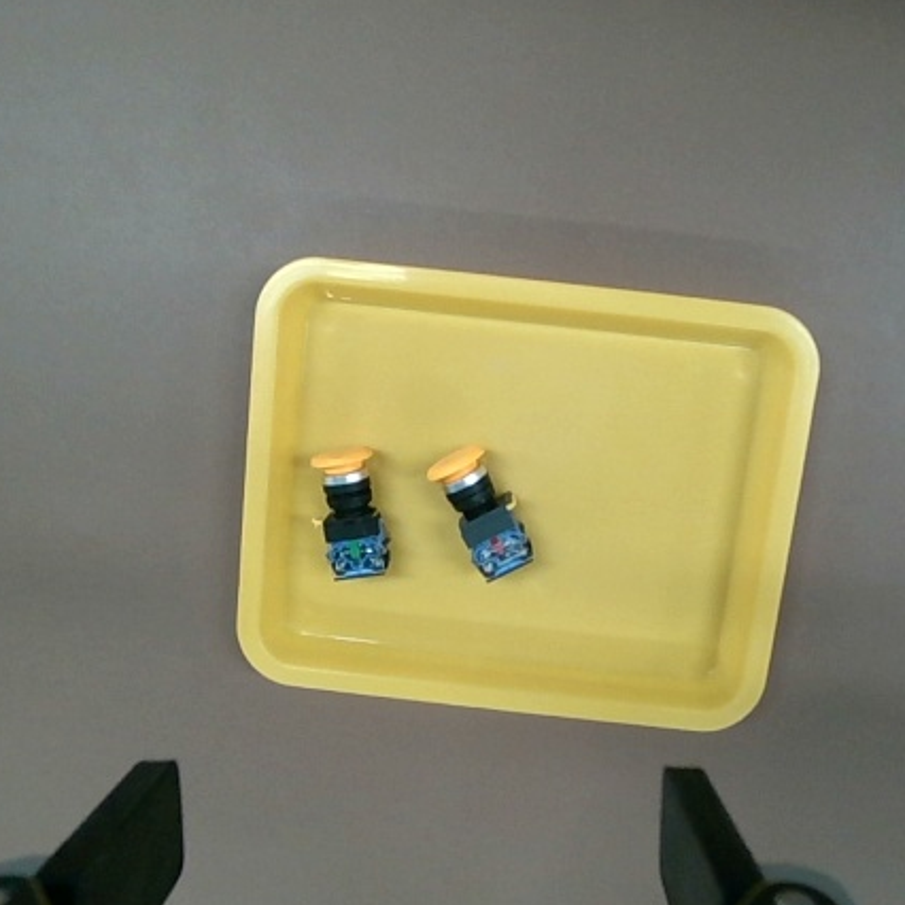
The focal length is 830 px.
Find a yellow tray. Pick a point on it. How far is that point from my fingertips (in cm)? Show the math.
Where the fingertips would meet: at (431, 786), depth ≈ 16.4 cm
Yellow tray: at (642, 419), depth ≈ 51.5 cm
Ahead = object depth - fingertip depth = 51.5 - 16.4 = 35.1 cm
Right of the fingertips ≈ 10.9 cm
Down from the fingertips ≈ -10.2 cm
Distance = √(ahead² + right² + down²) = √(35.1² + 10.9² + (-10.2)²) = 38.1 cm
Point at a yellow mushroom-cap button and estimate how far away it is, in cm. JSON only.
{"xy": [464, 462], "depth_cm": 49.0}
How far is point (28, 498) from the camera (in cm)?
53.6
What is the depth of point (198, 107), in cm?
49.2
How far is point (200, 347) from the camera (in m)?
0.516
